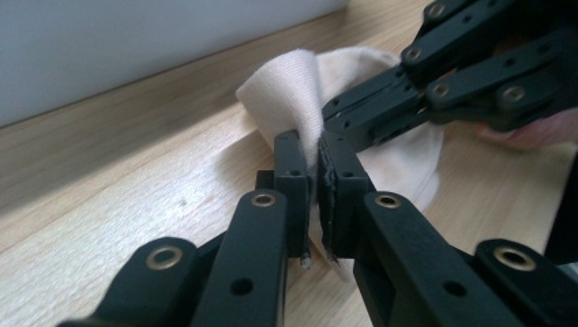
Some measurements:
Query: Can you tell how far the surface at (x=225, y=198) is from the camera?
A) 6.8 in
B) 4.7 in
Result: B
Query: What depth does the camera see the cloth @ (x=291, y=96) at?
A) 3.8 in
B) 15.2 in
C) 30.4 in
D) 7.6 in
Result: A
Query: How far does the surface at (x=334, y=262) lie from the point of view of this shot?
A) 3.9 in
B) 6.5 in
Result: A
